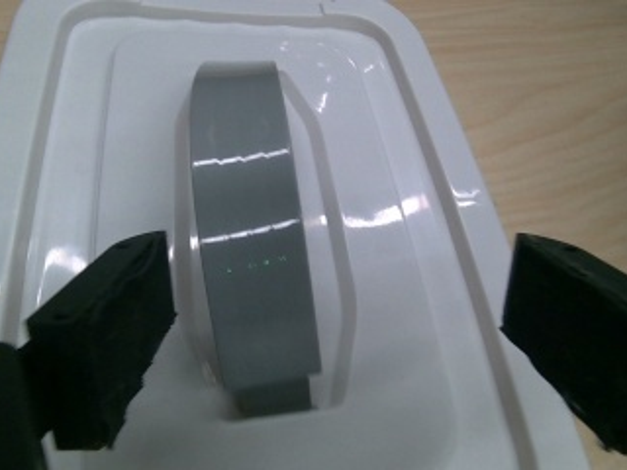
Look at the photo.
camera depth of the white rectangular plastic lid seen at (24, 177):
13.0 centimetres
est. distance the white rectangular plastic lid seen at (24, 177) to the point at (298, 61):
11.6 centimetres
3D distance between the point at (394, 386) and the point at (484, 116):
13.8 centimetres
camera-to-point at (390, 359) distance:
12.7 centimetres
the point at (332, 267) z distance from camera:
13.8 centimetres
